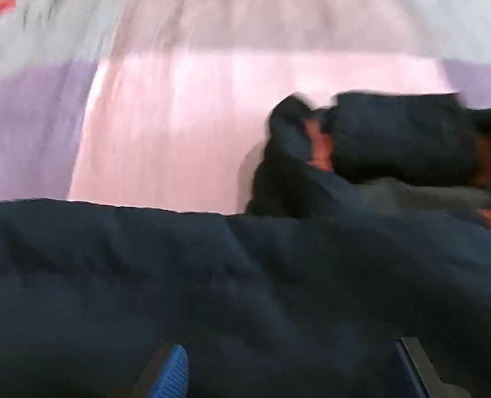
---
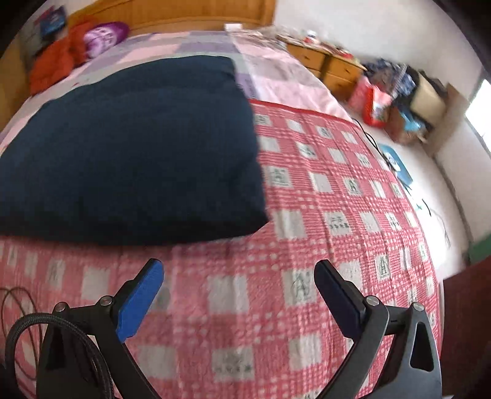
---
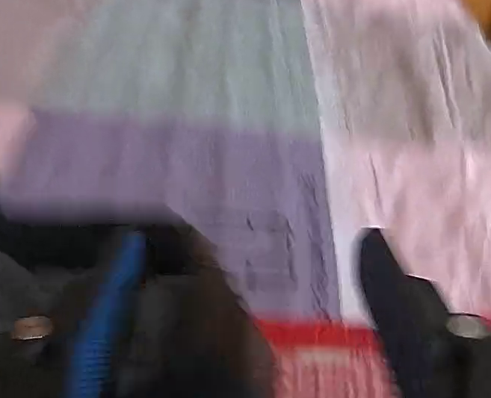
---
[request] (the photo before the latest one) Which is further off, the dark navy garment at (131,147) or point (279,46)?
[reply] point (279,46)
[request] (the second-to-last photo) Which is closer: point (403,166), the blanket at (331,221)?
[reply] the blanket at (331,221)
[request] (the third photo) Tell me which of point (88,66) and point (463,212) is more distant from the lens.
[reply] point (88,66)
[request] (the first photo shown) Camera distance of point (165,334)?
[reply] 122 mm
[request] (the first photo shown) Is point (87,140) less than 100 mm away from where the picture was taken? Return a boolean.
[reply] false
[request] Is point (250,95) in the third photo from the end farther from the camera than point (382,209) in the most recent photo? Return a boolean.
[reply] false
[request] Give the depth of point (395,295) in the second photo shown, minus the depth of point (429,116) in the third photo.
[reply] -313 mm
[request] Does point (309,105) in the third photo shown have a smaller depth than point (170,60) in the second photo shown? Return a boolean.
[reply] false
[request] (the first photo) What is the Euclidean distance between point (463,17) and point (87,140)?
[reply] 356 mm
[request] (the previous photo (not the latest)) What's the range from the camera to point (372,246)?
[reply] 256 mm
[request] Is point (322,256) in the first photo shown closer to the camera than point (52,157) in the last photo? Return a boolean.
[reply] true
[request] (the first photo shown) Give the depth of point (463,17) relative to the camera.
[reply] 316 mm
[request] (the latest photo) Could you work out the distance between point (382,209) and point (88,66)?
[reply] 378 mm
